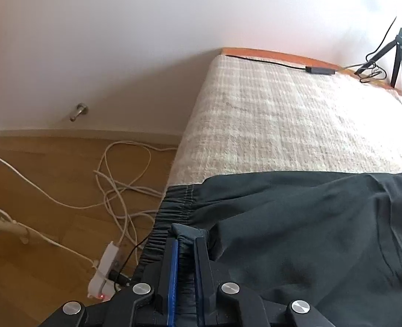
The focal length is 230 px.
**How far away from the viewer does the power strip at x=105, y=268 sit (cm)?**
Approximately 38.7 centimetres.

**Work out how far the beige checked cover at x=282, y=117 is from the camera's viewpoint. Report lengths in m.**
About 0.265 metres.

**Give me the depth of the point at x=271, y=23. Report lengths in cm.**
Roughly 43.9 centimetres from the viewpoint.

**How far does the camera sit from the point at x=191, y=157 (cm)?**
It's 22.0 centimetres away.

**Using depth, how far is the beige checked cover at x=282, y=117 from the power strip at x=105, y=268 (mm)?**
Somewhere around 410 millimetres.

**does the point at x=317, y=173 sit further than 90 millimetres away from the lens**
yes

